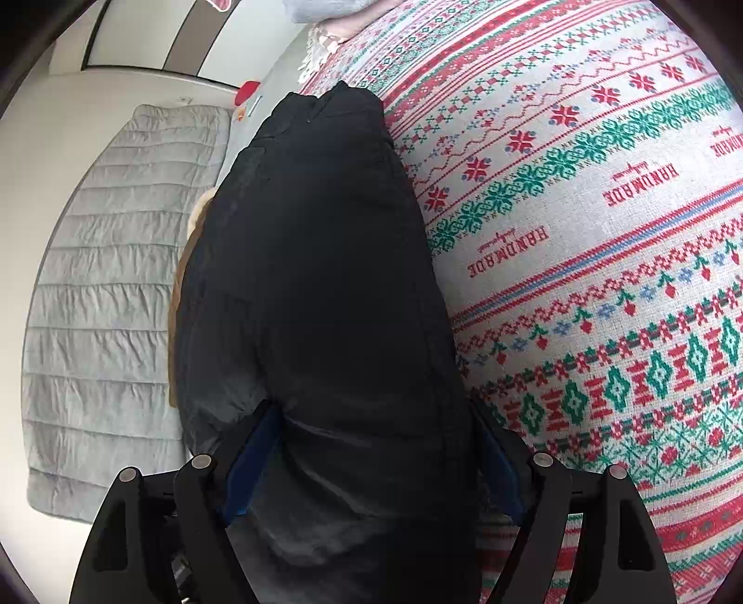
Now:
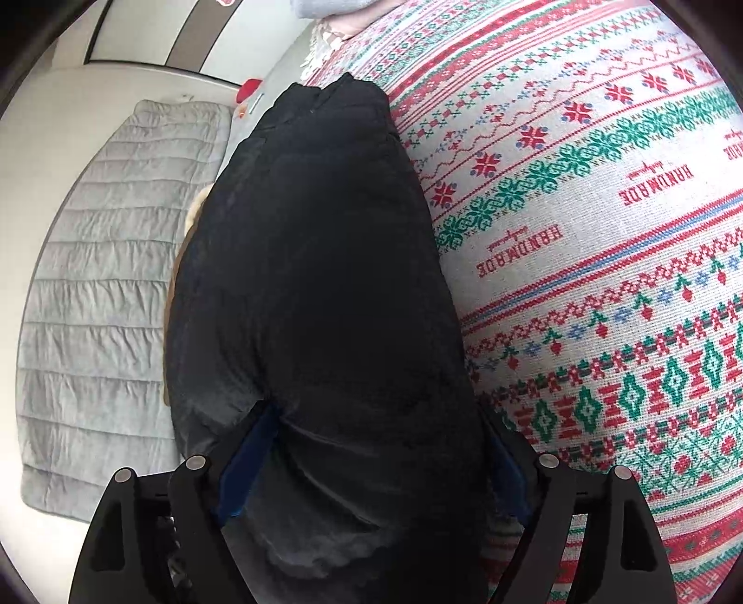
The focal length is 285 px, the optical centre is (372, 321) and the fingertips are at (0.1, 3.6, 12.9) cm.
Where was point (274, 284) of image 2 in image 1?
[269, 290]
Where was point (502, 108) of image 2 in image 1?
[492, 113]
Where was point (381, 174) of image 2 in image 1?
[376, 180]
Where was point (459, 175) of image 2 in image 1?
[451, 179]
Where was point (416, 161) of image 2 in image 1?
[411, 166]
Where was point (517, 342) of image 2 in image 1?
[505, 338]
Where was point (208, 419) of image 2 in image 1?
[213, 418]
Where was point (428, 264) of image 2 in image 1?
[422, 268]
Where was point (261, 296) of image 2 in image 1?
[257, 301]
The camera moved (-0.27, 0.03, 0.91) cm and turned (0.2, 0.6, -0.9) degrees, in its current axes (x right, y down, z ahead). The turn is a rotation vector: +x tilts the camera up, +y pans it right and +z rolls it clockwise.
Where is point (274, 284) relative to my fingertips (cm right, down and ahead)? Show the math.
Same point in image 1: (269, 290)
Lens distortion: small
Corrected for the turn = (269, 290) rotated by (-0.2, -0.6, 0.9) degrees = (266, 289)
Shift in x = 266 − 274 = -8 px, too small to triangulate
Estimated depth ≈ 12.1 cm
Right of the camera ≈ -4.4 cm
Down from the camera ≈ -1.6 cm
From the fingertips = (right, down, depth) − fingertips = (-4.4, -1.6, 12.1) − (0.1, 3.6, 12.9) = (-4.5, -5.2, -0.8) cm
Would the fingertips close on that exact spot? no
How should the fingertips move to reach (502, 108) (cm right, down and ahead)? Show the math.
Same point in image 1: (492, 113)
Lens distortion: too large to triangulate
Estimated depth ≈ 11.3 cm
Right of the camera ≈ 7.2 cm
Down from the camera ≈ -11.9 cm
From the fingertips = (right, down, depth) − fingertips = (7.2, -11.9, 11.3) − (0.1, 3.6, 12.9) = (7.1, -15.5, -1.6) cm
Would the fingertips close on that exact spot? no
